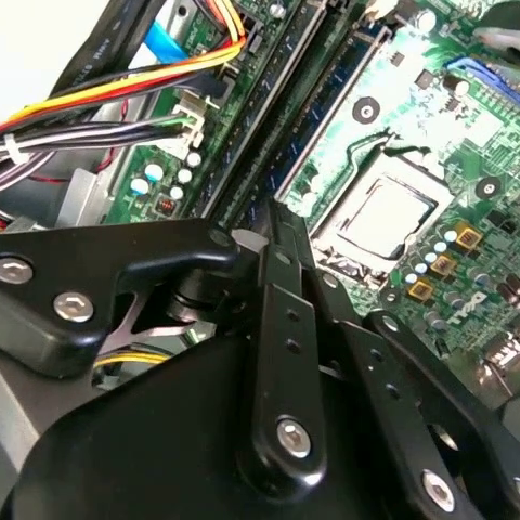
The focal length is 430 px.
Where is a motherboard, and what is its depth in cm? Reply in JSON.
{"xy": [430, 152], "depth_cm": 19.3}
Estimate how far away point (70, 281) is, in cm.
7.8
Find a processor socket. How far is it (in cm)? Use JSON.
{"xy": [394, 199], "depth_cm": 20.1}
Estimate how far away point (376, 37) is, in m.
0.143
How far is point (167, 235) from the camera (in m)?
0.107
